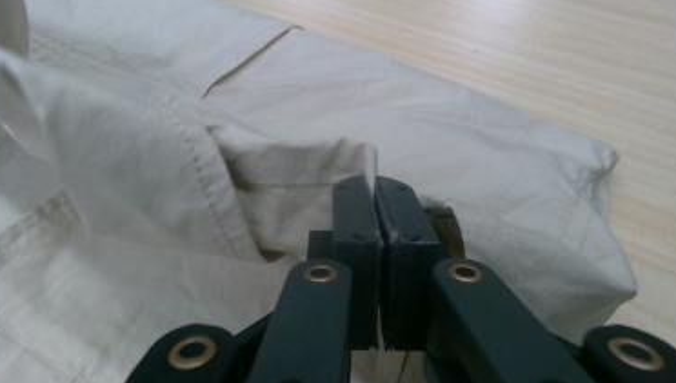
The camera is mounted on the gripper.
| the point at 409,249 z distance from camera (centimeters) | 7.8 |
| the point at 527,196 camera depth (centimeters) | 17.0 |
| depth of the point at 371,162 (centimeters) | 13.1 |
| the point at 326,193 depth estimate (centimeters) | 15.2 |
